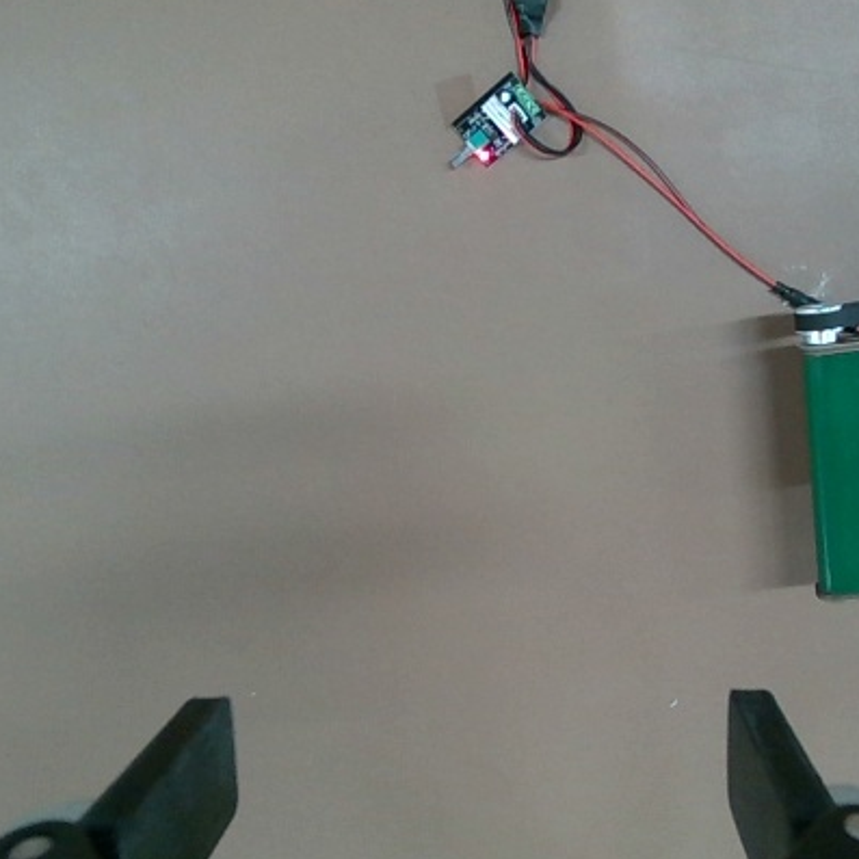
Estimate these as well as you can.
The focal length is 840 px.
(1) If I'm looking through this camera, how far away is the small circuit board @ (505, 111)?
Solution: around 51.2 centimetres
(2) camera view, up or down, to get the fingers pointed at the small circuit board @ (505, 111)
Solution: up
